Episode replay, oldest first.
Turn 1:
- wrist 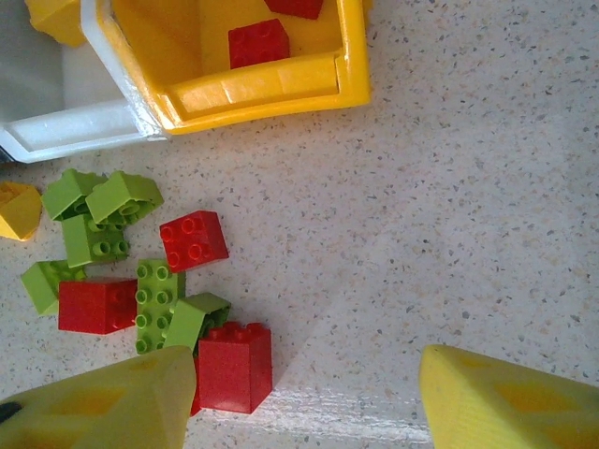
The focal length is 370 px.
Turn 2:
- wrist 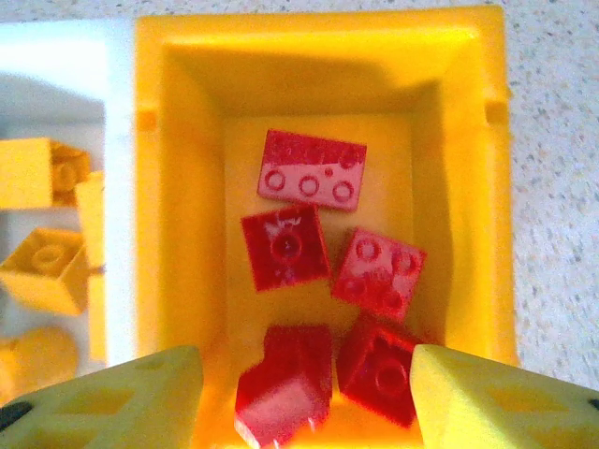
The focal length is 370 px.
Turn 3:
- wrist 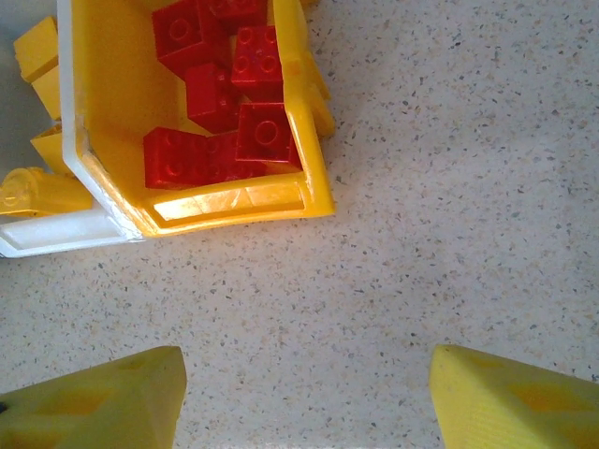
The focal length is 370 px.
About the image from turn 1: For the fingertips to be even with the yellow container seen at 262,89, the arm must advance 13 cm.
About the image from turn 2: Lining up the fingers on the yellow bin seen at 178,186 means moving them 4 cm left and 3 cm up.
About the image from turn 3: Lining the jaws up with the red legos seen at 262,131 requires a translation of 2 cm left and 3 cm up.
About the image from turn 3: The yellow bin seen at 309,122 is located 10 cm from the end effector's fingertips.
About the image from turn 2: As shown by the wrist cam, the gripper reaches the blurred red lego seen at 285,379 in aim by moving down.
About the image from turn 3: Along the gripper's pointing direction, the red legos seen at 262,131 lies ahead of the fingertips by 13 cm.
